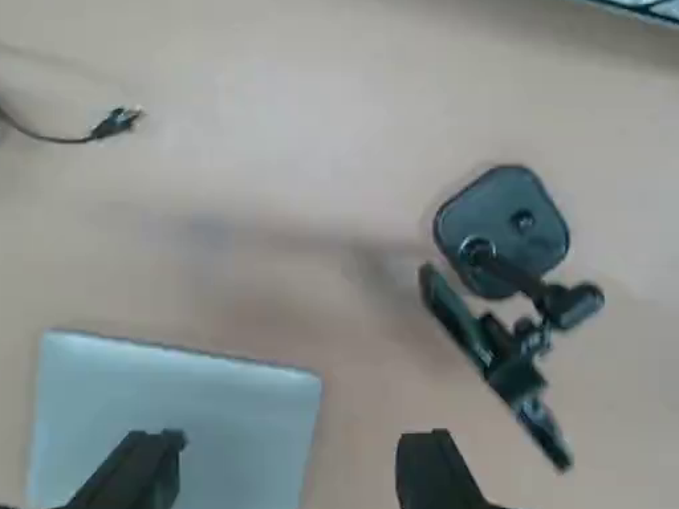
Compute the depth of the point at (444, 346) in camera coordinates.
Around 58 cm
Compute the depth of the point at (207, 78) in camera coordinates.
Around 51 cm
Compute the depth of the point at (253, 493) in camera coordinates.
Around 58 cm
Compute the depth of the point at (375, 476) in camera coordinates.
Around 59 cm
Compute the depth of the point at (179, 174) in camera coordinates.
Around 52 cm
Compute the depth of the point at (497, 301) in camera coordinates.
Around 57 cm
